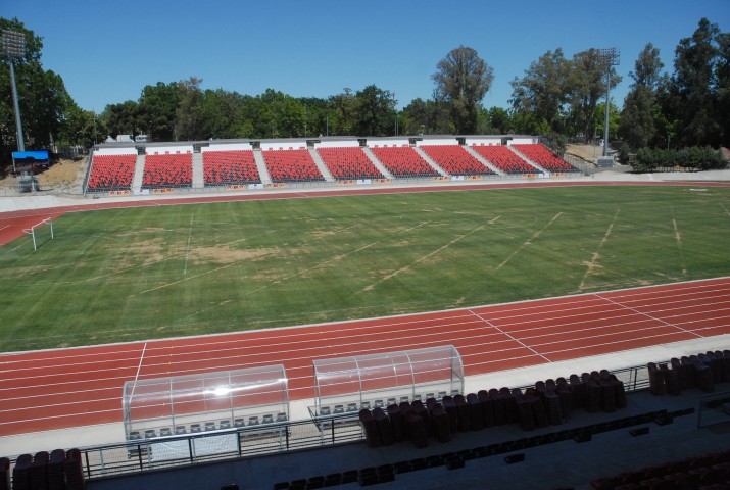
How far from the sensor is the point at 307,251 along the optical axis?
98.8 feet

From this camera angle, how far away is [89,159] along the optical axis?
2694 inches

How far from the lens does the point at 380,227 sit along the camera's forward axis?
37.2 m

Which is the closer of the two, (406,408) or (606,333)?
(406,408)

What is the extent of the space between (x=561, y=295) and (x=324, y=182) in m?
45.8

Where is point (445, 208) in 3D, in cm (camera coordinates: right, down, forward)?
(665, -299, 4519)

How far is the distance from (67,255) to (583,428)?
93.3 feet

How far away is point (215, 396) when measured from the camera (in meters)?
11.4

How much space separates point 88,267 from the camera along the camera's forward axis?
89.5 ft

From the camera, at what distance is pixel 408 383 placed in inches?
486

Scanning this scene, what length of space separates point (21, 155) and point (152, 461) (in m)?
65.3

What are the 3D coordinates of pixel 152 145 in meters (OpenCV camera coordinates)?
(-26.77, -12.55, 69.06)

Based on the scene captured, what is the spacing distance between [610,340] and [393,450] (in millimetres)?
10214

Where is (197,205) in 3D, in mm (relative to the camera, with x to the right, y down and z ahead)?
(-15387, -3612, 50344)

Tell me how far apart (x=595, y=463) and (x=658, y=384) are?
3554 millimetres

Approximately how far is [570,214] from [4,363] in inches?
1436

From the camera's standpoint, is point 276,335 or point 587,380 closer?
point 587,380

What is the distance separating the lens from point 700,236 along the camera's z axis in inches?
1282

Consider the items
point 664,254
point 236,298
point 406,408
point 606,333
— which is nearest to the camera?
point 406,408

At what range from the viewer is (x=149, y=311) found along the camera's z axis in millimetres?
20859

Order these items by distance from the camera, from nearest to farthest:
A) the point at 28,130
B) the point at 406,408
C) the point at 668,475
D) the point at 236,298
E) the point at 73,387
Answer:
the point at 668,475 < the point at 406,408 < the point at 73,387 < the point at 236,298 < the point at 28,130

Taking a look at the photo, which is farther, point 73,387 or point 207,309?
point 207,309

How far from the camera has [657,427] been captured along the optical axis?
10742 mm
